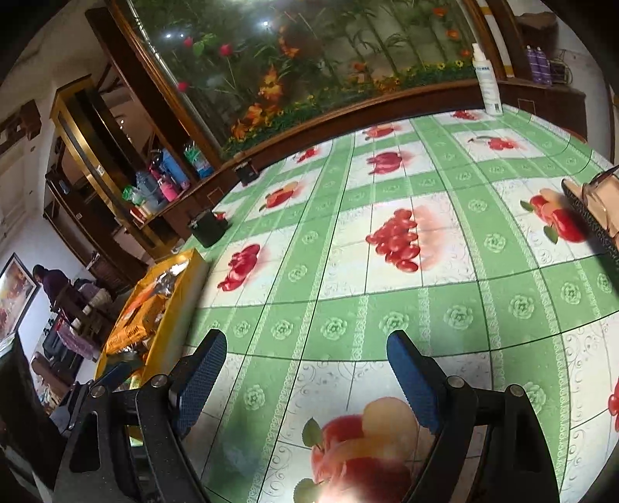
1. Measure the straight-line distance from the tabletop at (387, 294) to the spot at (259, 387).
13.2 cm
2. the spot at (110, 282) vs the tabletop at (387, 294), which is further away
the spot at (110, 282)
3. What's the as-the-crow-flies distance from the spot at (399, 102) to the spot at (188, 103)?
126.2 cm
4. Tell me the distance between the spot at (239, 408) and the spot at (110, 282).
451.0 cm
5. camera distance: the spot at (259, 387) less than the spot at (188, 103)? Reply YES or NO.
YES
